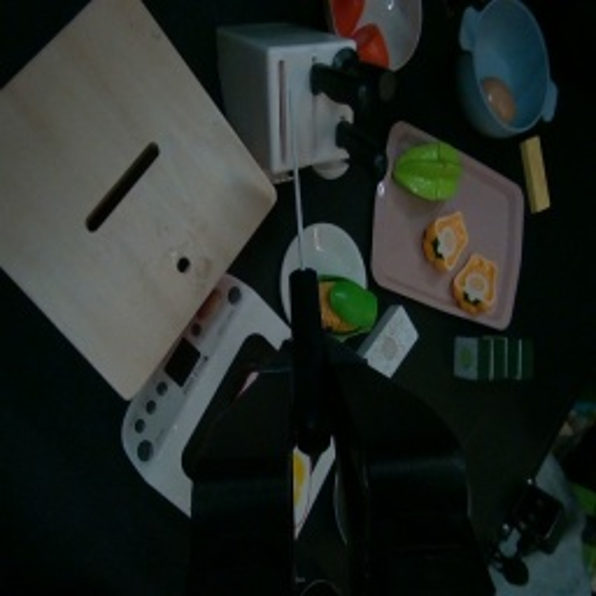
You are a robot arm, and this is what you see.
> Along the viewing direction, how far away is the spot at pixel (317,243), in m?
0.388 metres
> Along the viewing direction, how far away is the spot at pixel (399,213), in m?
0.426 metres
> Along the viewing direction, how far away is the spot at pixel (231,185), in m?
0.254 metres
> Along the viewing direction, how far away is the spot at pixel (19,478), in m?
0.305 metres
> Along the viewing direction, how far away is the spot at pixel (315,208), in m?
0.395 metres
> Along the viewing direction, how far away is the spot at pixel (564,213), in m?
0.517 metres
